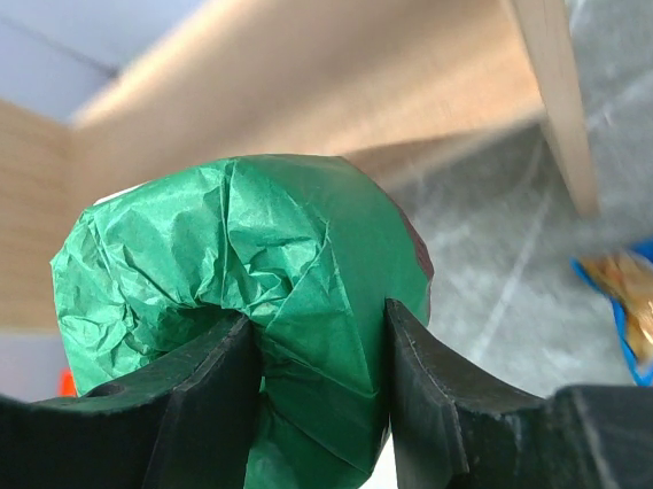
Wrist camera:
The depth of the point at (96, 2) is 27 inches.
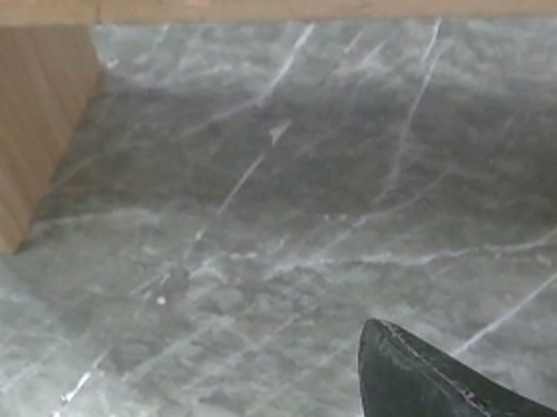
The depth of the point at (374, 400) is 6 inches.
